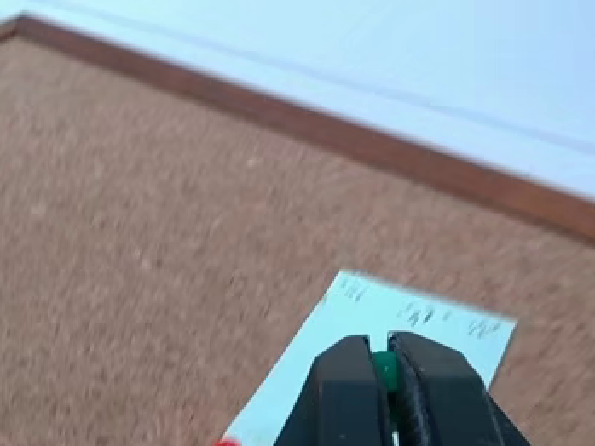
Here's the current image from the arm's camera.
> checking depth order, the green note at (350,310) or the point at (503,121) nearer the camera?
That would be the green note at (350,310).
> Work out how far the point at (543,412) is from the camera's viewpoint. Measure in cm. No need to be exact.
15 cm or so.
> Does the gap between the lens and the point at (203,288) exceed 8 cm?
Yes.
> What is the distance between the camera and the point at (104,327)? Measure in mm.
Maybe 182 mm.
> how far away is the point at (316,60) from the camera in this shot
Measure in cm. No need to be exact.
The camera is 30 cm from the point at (316,60).
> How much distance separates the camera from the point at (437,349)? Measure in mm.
Close to 89 mm.
